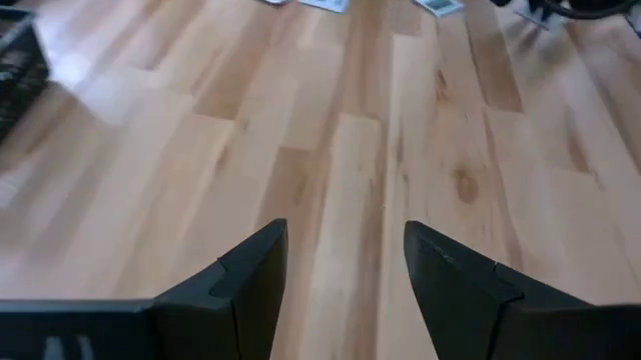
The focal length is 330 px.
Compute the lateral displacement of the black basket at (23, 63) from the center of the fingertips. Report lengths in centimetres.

Left by 24.4 cm

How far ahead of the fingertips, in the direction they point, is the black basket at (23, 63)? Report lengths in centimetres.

Approximately 17.1 cm

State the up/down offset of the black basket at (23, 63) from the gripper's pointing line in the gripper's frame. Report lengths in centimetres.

Up by 5.8 cm

